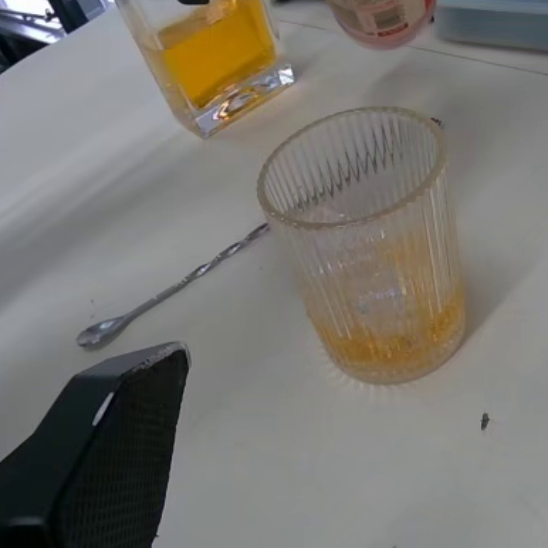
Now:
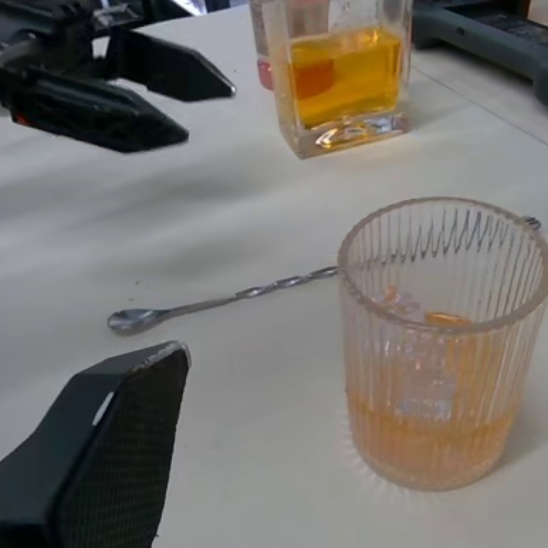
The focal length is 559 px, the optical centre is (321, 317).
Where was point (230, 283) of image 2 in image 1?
[178, 270]
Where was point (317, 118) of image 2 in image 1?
[206, 95]
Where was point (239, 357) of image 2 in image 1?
[208, 330]
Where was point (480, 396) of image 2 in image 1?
[422, 274]
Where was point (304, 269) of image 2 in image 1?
[241, 235]
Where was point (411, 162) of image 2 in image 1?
[307, 107]
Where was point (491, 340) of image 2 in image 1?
[410, 217]
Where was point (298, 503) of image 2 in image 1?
[303, 431]
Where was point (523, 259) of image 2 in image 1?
[419, 144]
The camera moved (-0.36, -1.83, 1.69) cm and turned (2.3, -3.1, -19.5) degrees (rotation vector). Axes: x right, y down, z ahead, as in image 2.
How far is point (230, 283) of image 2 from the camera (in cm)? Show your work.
In image 1: (178, 270)
Lens distortion: small
Corrected for the turn = (178, 270) rotated by (-2.3, 3.1, 19.5) degrees = (229, 253)
Shift in y = 253 - 283 = -30 px
Pixels from centre = 253 - 317 = -64 px
Depth = (focal length × move down - pixels from centre × move ahead) / shift = (559 × (-1.83) - (-64) × 1.69) / (-30) = (-1022.97 - (-108.16)) / (-30) = -914.81 / (-30) = 30.5 cm
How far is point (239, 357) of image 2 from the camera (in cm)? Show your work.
In image 1: (208, 330)
Lens distortion: small
Corrected for the turn = (208, 330) rotated by (-2.3, 3.1, 19.5) degrees = (237, 319)
Shift in y = 319 - 357 = -38 px
Pixels from centre = 319 - 317 = 2 px
Depth = (focal length × move down - pixels from centre × move ahead) / shift = (559 × (-1.83) - 2 × 1.69) / (-38) = (-1022.97 - 3.38) / (-38) = -1026.35 / (-38) = 27.0 cm
